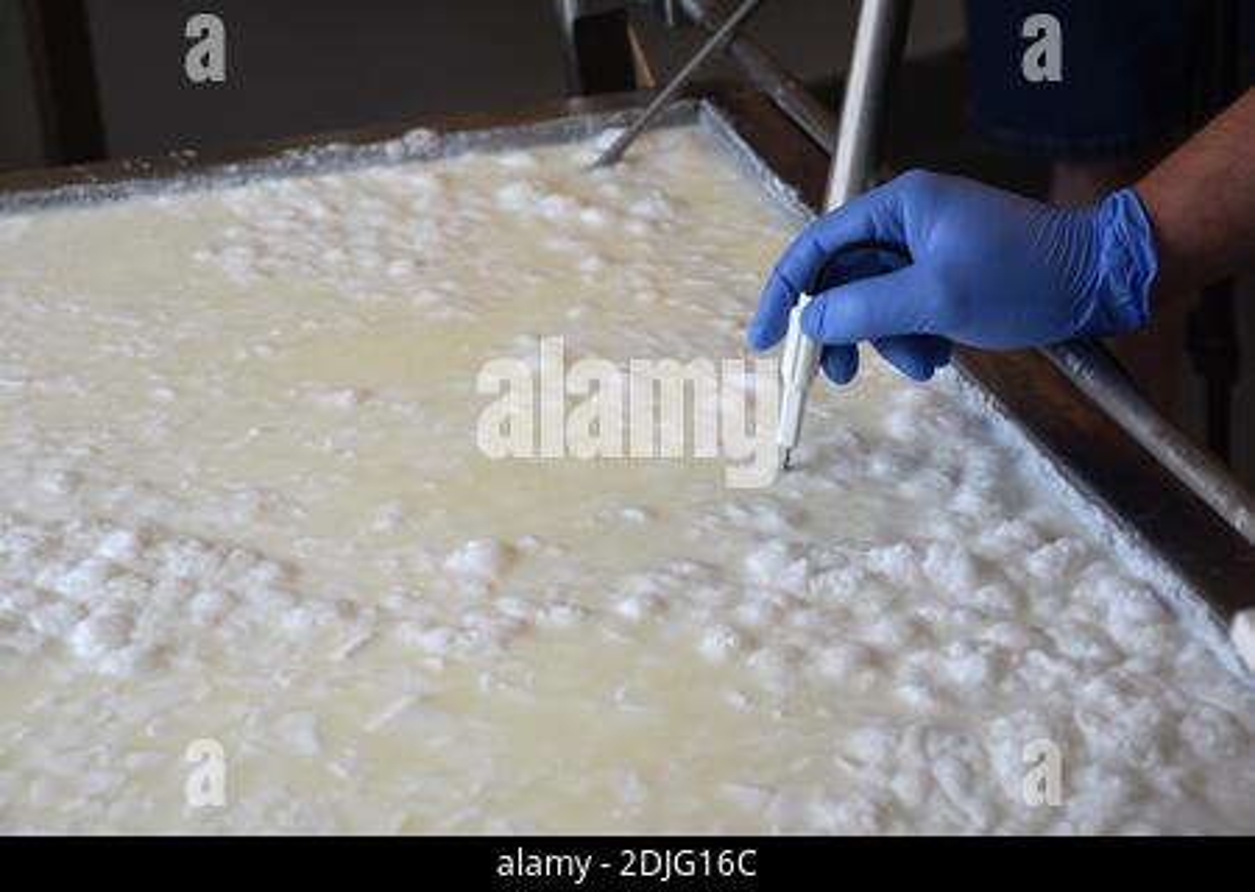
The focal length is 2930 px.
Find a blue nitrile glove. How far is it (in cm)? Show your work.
Position in the image: (960, 274)
Opposite edges: (762, 294), (1155, 257)
Span in the image = √((1155 − 762)² + (294 − 257)²) = 395 px
Actual span ≈ 18.0 cm
Depth = focal length × actual span ÷ span in the image = 2930 × 18.0 ÷ 395 = 133.5 cm
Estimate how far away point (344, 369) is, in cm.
142.4
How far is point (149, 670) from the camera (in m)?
1.220
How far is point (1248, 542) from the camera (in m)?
1.223
